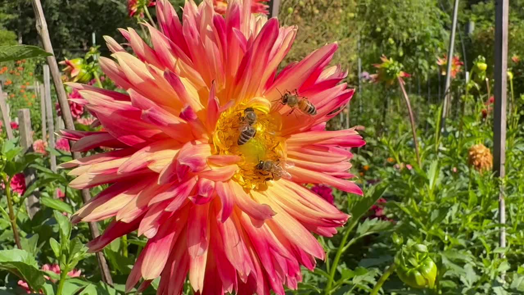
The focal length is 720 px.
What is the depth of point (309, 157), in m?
0.82
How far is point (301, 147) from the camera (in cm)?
82.7
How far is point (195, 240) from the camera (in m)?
0.75
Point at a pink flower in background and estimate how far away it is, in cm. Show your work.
Location: (52, 270)
Edges: (18, 285), (79, 269)
Apparent size = √((79 − 18)² + (285 − 269)²) = 63 px
True size ≈ 9.0 cm
Depth = focal length × true size ÷ apparent size = 720 × 9.0 ÷ 63 = 102.9 cm
